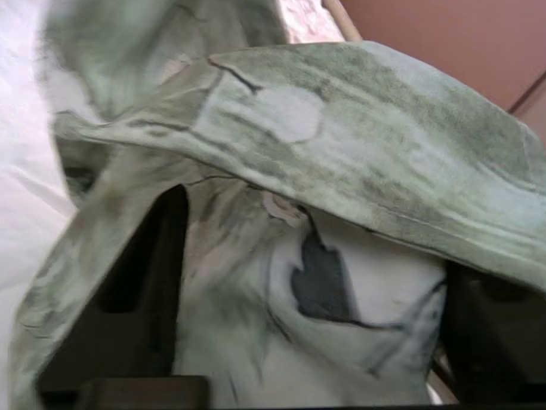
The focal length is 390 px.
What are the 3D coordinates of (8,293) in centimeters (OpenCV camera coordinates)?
(-26.0, 8.6, 36.4)

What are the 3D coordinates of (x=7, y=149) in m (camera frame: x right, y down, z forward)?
(-0.372, -0.078, 0.522)

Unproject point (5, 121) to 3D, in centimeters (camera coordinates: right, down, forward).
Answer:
(-40.5, -12.6, 56.4)

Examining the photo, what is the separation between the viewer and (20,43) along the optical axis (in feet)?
2.430

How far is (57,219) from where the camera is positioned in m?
0.439

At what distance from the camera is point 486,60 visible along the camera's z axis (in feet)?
7.898

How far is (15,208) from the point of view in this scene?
42.9 centimetres

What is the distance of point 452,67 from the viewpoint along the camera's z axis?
7.976 ft

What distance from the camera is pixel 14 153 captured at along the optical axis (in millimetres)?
522

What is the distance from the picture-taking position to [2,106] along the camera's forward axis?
1.923 feet

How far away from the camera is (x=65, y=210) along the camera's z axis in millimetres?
453

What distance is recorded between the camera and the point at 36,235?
1.364 feet
